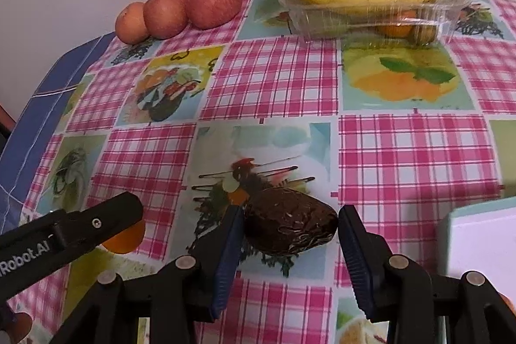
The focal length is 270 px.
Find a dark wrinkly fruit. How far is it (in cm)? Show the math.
Pixel: (283, 220)
Edges: (290, 189), (290, 254)
Apparent span = 254 - 189 = 65 px
Real span ≈ 3.0 cm
Depth = focal length * real span / apparent span = 270 * 3.0 / 65 = 12.5 cm
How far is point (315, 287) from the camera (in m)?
0.144
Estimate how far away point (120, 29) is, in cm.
33.0
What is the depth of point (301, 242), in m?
0.113
